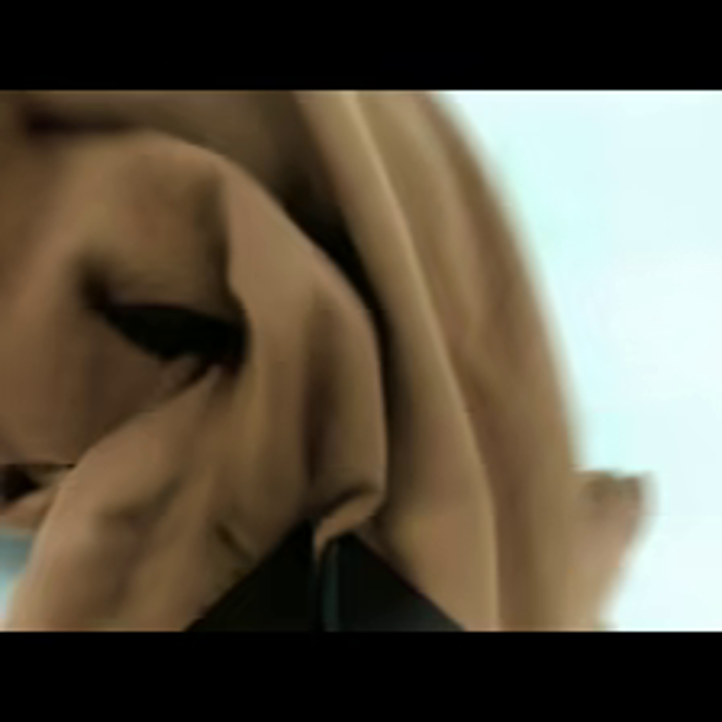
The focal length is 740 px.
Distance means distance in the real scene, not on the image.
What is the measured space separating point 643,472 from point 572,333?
0.167 ft

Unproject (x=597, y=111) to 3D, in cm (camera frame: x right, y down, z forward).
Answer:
(8.4, -8.6, 21.9)

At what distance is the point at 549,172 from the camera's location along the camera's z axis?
0.725ft

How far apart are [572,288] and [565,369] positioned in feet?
0.082

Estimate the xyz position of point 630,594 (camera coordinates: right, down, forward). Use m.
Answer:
(0.103, 0.063, 0.242)

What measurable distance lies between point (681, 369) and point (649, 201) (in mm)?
53

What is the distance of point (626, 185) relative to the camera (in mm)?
223

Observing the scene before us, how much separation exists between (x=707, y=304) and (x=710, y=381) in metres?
0.024

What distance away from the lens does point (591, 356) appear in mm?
231

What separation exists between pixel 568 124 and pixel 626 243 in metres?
0.040

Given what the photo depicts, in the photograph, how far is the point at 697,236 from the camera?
22.7cm

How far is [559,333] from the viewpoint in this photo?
229mm

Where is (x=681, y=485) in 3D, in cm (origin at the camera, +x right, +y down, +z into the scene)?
(11.9, 2.7, 24.0)

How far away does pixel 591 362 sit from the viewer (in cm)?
23.1

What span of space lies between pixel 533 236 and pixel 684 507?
0.101 metres

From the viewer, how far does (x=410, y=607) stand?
0.458ft

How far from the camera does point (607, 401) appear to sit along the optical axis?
233 mm

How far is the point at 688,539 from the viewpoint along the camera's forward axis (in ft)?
0.792
